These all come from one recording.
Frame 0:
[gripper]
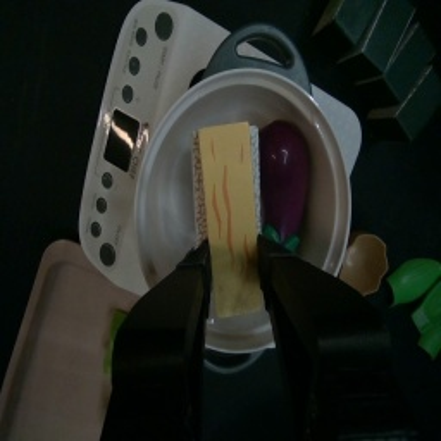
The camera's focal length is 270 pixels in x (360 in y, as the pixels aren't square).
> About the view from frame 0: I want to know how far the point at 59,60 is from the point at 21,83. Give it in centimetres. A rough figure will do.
3 cm
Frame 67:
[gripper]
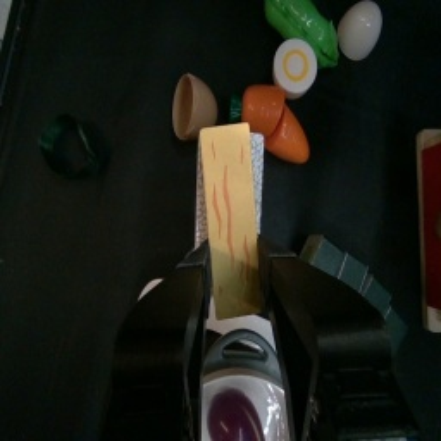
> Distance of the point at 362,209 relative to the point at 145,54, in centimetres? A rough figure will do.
27 cm
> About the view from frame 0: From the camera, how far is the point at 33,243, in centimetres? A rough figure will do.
22 cm
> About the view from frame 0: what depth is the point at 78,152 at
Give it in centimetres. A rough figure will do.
21 cm
